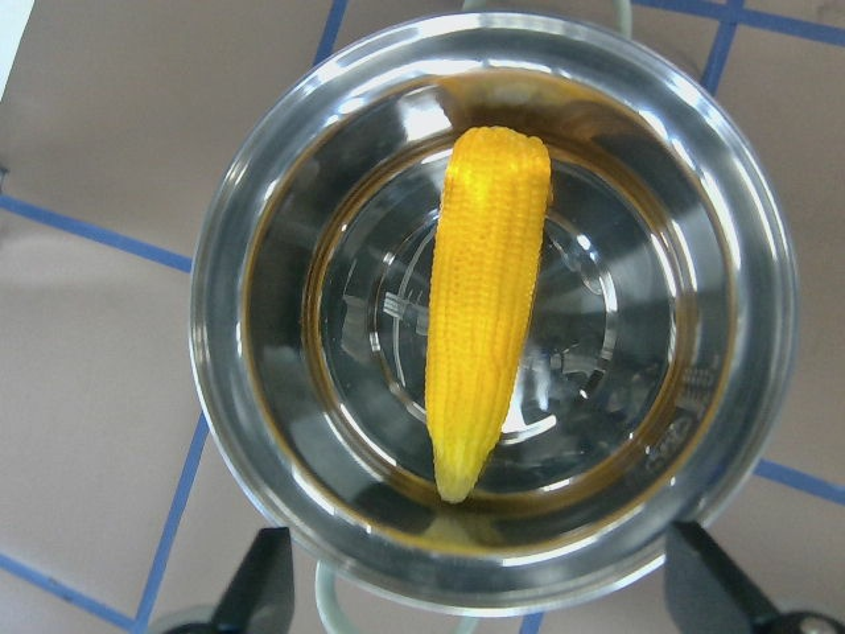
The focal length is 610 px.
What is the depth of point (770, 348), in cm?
21.6
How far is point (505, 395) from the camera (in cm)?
26.7
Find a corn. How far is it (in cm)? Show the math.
Location: (489, 237)
Opposite edges: (448, 500), (505, 128)
Apparent size = √((505 − 448)² + (500 − 128)²) = 376 px
Real size ≈ 16.7 cm
Distance from the camera = focal length × real size ÷ apparent size = 610 × 16.7 ÷ 376 = 27.1 cm
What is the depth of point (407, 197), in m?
0.310
